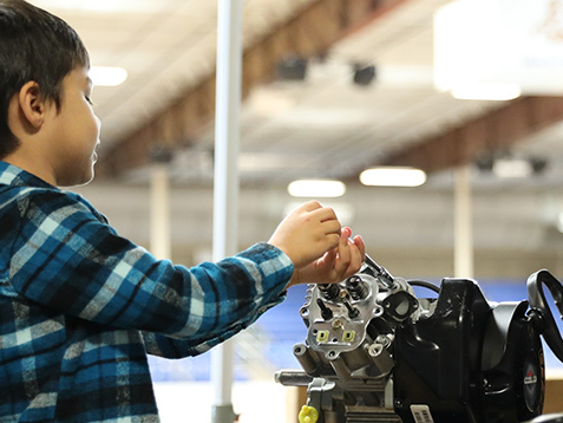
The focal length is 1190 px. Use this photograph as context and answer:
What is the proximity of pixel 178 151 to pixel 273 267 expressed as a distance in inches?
659

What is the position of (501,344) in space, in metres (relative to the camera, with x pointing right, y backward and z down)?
(0.28, -1.52, 0.17)

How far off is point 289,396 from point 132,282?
2.22m

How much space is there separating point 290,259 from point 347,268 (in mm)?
127

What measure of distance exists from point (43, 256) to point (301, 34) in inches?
401

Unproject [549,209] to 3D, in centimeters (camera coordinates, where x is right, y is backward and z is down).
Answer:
(541, -2369, -4)

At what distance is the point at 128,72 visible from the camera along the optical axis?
13.8 m

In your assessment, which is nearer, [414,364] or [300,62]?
[414,364]

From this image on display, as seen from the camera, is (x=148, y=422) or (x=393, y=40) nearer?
(x=148, y=422)

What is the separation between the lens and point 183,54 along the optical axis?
13.0 m

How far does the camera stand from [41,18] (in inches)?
55.1

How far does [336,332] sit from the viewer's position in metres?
1.53

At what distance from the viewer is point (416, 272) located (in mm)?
22880

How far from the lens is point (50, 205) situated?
1301 mm

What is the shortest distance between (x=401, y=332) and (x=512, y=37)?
6.04m

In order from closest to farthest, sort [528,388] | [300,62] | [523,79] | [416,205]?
1. [528,388]
2. [523,79]
3. [300,62]
4. [416,205]

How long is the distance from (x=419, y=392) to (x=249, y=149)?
17.5m

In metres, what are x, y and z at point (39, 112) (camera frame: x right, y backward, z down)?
(-0.27, -1.38, -0.11)

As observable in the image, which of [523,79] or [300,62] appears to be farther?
[300,62]

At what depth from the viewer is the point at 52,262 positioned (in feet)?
4.16

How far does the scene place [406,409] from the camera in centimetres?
156

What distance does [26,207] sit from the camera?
51.3 inches

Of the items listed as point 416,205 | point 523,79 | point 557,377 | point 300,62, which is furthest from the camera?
point 416,205
